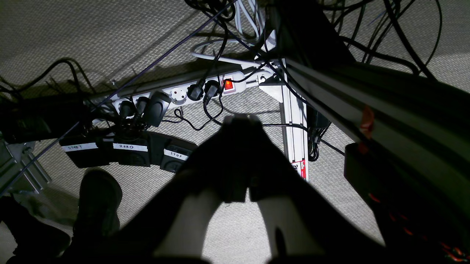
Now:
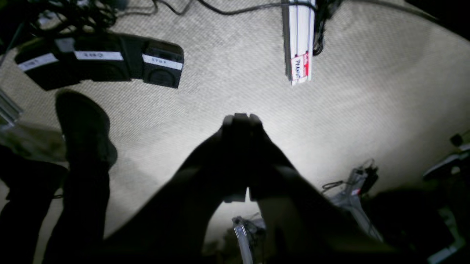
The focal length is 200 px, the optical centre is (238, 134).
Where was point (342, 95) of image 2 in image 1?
[342, 196]
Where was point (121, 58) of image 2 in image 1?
[146, 150]
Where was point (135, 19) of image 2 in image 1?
[164, 124]
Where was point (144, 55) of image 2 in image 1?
[165, 150]
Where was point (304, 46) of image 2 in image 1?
[300, 154]
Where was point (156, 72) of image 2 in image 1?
[171, 162]
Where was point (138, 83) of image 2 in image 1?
[155, 168]
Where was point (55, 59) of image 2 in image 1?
[96, 147]
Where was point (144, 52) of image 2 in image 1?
[166, 148]
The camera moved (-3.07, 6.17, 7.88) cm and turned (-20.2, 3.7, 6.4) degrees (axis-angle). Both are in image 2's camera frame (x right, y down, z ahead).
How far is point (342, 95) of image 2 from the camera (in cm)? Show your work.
Match in image 1: (342, 196)
Lens distortion: small
Without the rotation = (342, 196) rotated by (20.2, -3.7, -6.4) degrees = (325, 113)
Disparity in y = 113 - 95 = 18 px
Pixels from centre = 113 - 134 = -21 px
Depth = (focal length * move down - pixels from centre * move ahead) / disparity = (200 * 6.17 - (-21) * 7.88) / 18 = (1234 - (-165.48)) / 18 = 1399.48 / 18 = 77.7 cm
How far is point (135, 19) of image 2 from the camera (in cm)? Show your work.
Match in image 1: (164, 124)
Lens distortion: small
Without the rotation = (164, 124) rotated by (20.2, -3.7, -6.4) degrees = (137, 58)
Disparity in y = 58 - 19 = 39 px
Pixels from centre = 58 - 134 = -76 px
Depth = (focal length * move down - pixels from centre * move ahead) / disparity = (200 * 6.17 - (-76) * 7.88) / 39 = (1234 - (-598.88)) / 39 = 1832.88 / 39 = 47.0 cm
